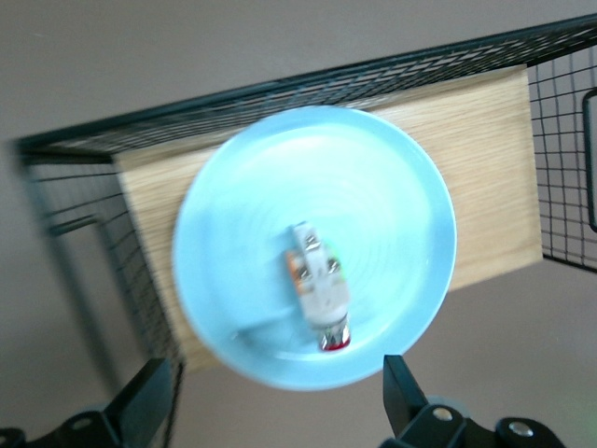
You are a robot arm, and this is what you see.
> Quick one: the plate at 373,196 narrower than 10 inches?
Yes.
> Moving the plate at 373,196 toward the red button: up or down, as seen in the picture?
Down.
